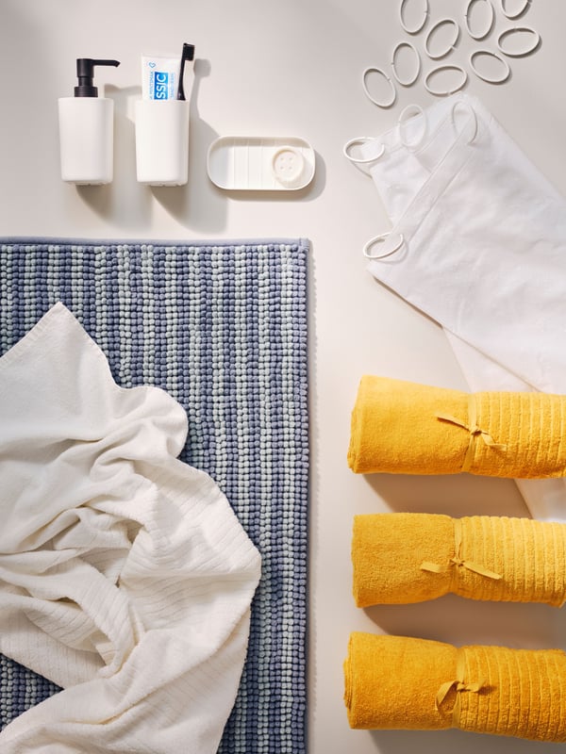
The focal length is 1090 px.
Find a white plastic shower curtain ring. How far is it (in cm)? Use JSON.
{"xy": [407, 117], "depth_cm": 137.9}
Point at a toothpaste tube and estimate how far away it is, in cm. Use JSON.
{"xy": [159, 77], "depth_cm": 132.9}
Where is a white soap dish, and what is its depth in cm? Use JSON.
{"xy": [260, 163], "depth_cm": 136.9}
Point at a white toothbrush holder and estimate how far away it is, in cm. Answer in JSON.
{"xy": [162, 141], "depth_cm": 131.9}
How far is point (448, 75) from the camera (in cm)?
138.1
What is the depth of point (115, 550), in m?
1.320
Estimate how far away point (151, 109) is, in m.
1.312
